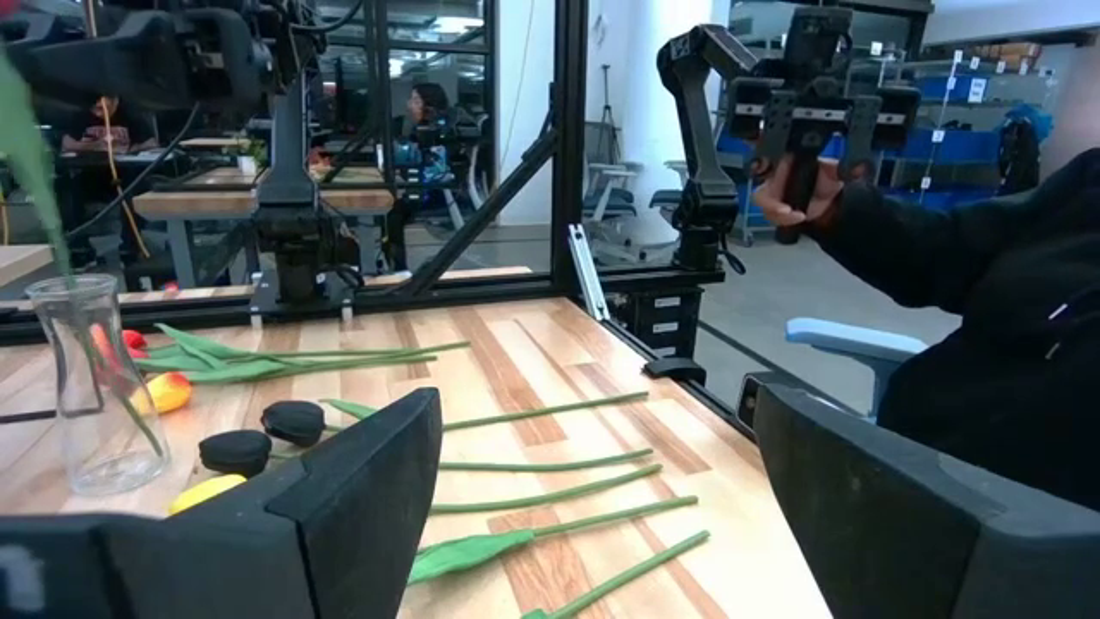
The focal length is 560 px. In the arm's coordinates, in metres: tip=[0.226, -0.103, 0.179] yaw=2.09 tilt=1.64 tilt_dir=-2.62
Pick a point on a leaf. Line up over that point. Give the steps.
Leaf: at (452, 556)
Where the gripper would land: below the picture
Error right in the picture ≈ -0.066 m
Error up in the picture ≈ 0.189 m
Picture right, in the arm's axes = (cos(yaw), sin(yaw)) = (cos(2.09), sin(2.09)) = (-0.496, 0.868)
Picture up, in the arm's axes = (-sin(yaw), cos(yaw)) = (-0.868, -0.496)
Move = error right × picture right + error up × picture up = -0.066 × (-0.496, 0.868) + 0.189 × (-0.868, -0.496) = (-0.131, -0.151) m
New position = tip + move = (0.226, -0.103) + (-0.131, -0.151) = (0.095, -0.254) m
Distance to move = √((-0.131)² + (-0.151)²) = 0.200 m
Lined up before moving (within 0.02 m)? 0.200 ≥ 0.02, so no
